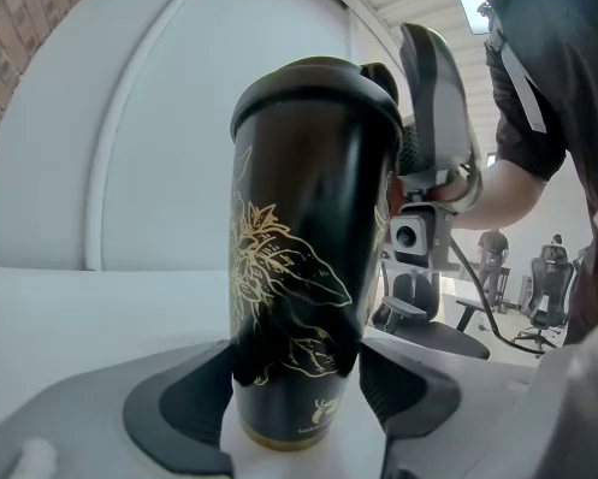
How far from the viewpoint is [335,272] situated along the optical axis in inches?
2.86

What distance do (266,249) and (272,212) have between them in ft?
0.051

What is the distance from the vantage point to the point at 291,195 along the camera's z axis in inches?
2.78

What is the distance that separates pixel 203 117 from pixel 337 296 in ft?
2.044

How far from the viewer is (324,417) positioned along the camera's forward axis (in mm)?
83

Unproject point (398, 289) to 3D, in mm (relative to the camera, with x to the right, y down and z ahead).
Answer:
(653, 317, 1071)

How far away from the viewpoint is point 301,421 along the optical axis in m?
0.078

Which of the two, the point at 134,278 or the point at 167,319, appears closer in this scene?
the point at 167,319

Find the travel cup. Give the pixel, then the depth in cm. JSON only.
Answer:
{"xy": [301, 250], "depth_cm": 7.1}

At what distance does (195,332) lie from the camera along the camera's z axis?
176 millimetres

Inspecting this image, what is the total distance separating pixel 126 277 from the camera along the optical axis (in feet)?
1.012

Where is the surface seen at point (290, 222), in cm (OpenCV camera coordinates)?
(-0.3, -0.7, 7.1)

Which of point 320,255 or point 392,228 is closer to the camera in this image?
point 320,255

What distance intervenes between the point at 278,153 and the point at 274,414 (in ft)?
0.455

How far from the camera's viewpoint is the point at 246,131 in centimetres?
8.1

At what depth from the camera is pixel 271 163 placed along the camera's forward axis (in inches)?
2.84

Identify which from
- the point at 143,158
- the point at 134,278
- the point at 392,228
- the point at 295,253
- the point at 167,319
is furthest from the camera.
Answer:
the point at 143,158

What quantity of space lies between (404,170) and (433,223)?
4.1 centimetres
